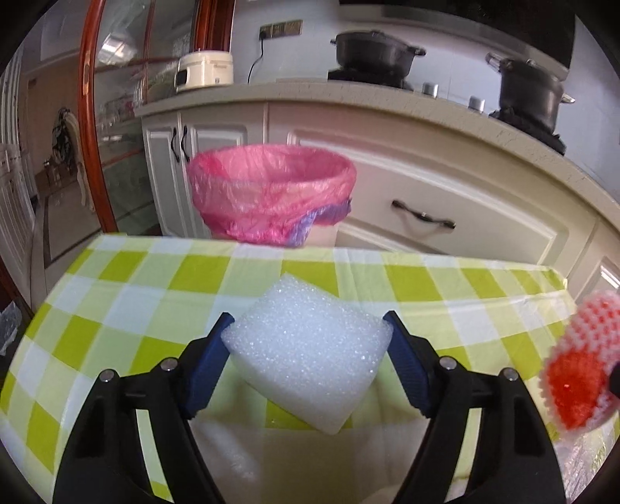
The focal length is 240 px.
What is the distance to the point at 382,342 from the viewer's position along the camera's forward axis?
98 millimetres

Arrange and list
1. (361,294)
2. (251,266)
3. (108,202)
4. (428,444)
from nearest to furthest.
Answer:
(428,444) → (361,294) → (251,266) → (108,202)

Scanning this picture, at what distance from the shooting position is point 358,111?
0.367 meters

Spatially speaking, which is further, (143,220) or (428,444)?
(143,220)

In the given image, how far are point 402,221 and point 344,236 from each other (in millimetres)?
139

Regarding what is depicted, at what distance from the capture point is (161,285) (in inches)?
8.25

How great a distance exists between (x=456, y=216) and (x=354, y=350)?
1.283 feet

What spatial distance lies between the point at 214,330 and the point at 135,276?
19.1 cm

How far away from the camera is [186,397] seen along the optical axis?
0.061 metres

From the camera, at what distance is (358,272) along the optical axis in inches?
9.82

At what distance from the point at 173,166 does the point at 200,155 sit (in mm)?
581

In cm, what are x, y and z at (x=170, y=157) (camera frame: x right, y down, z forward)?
(-52.2, -36.9, 73.8)

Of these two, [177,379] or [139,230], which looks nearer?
[177,379]

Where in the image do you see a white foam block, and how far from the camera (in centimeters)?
(306, 349), 9.6 centimeters

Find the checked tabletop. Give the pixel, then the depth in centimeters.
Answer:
[116, 279], 20.7 centimeters

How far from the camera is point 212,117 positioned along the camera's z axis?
546 millimetres

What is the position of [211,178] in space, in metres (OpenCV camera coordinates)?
(-0.114, -0.090, 0.254)

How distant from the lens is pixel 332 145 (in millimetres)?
443

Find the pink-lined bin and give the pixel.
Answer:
(271,186)

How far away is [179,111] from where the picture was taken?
592 millimetres
